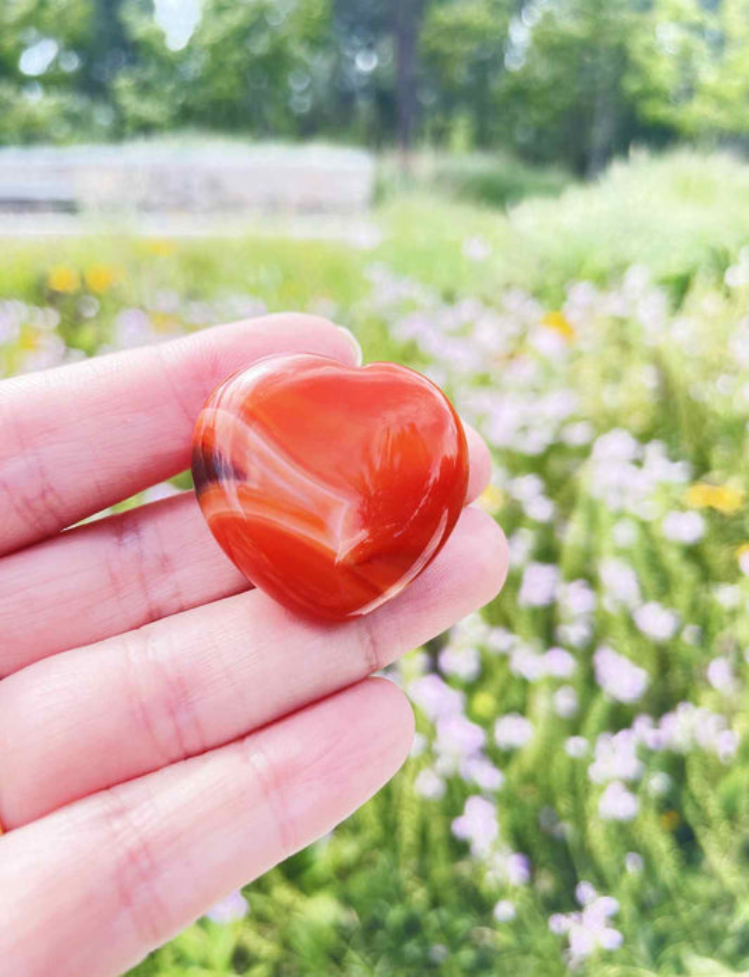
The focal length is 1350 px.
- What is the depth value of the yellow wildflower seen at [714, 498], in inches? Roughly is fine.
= 45
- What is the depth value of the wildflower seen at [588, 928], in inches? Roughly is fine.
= 34
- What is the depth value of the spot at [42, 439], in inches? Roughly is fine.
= 36
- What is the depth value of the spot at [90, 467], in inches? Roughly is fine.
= 36
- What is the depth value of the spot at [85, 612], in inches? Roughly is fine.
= 36
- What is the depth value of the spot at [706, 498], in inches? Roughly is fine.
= 45
